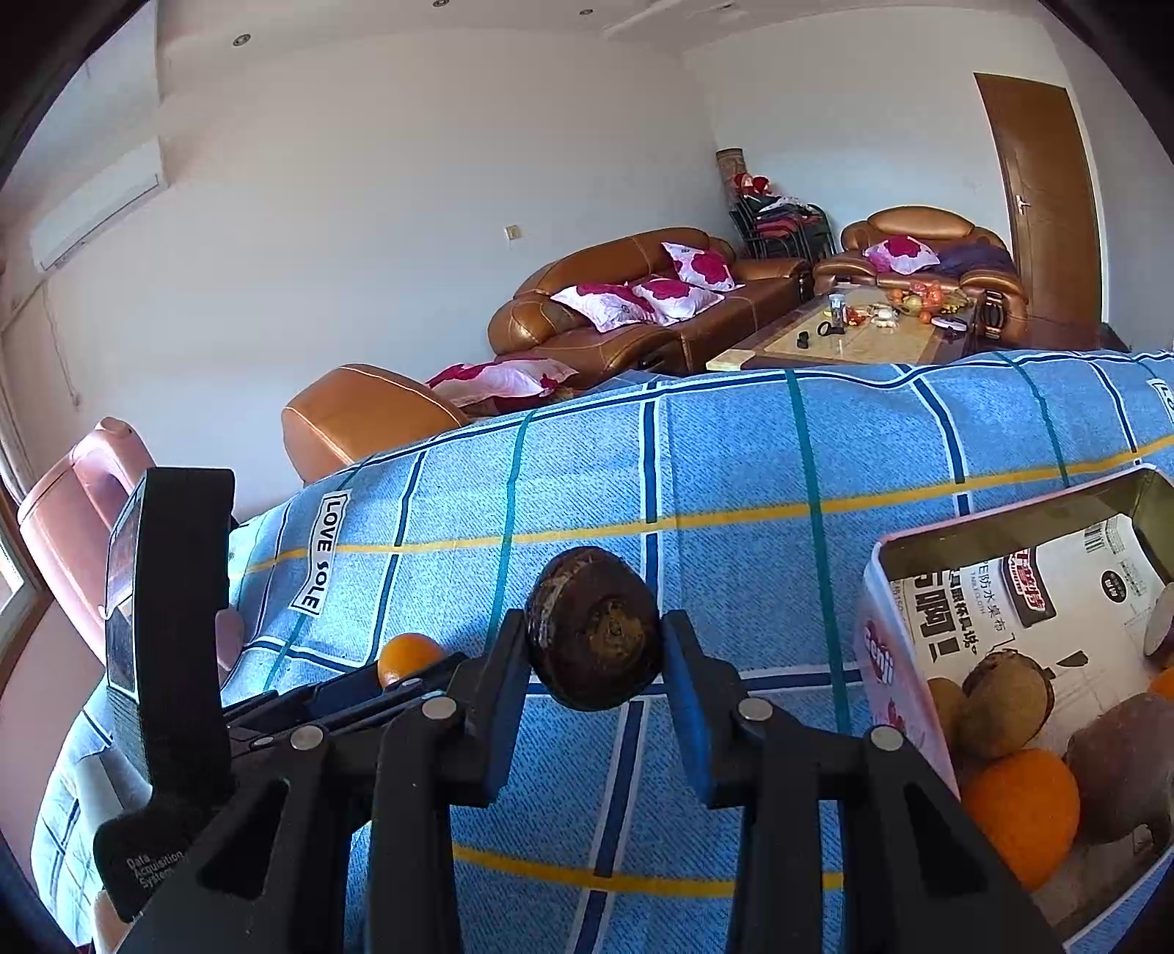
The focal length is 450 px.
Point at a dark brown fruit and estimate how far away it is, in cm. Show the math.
Pixel: (595, 639)
Edges: (528, 635), (659, 621)
Size in the image = √((659 − 528)² + (635 − 621)²) = 132 px
True size ≈ 3.3 cm
Distance = focal length × true size ÷ size in the image = 450 × 3.3 ÷ 132 = 11.2 cm
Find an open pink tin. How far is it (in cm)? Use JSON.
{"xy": [881, 661], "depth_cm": 11.5}
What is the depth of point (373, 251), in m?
1.771
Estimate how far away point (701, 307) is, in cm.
215.6
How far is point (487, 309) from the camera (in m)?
2.265
